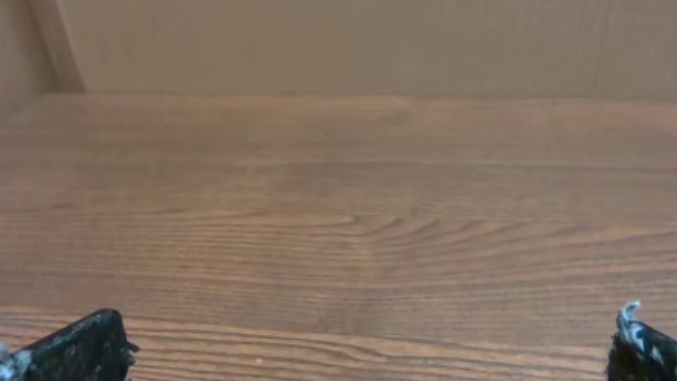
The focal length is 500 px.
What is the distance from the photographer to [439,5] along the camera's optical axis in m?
0.549

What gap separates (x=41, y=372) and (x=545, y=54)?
587 mm

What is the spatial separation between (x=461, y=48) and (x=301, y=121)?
20.8cm

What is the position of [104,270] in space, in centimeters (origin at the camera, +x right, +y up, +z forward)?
(-17.3, -5.9, 38.3)

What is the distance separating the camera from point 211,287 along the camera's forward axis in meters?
0.356

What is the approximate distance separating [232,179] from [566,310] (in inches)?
12.20

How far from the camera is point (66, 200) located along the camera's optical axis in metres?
0.471

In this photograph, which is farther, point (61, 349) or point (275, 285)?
point (275, 285)

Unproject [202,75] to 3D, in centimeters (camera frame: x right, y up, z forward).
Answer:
(-17.7, 15.1, 65.6)

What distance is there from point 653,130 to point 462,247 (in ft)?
0.934

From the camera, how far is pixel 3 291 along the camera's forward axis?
0.373m

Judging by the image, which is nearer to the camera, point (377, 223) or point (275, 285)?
point (275, 285)

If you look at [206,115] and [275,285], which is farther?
[206,115]

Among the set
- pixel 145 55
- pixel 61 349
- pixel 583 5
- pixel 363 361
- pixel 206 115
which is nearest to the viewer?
pixel 61 349

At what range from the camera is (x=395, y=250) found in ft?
1.214

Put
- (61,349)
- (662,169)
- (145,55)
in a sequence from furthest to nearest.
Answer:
(145,55)
(662,169)
(61,349)

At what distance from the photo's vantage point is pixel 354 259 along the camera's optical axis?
36.6 cm

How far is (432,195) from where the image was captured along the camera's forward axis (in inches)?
16.72

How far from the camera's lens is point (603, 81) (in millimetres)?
559

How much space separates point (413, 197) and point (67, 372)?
0.360 meters

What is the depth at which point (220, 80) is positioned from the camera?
2.142ft

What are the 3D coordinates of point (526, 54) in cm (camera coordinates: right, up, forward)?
(22.1, 16.0, 55.9)

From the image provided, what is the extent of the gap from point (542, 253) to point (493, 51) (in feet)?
0.990
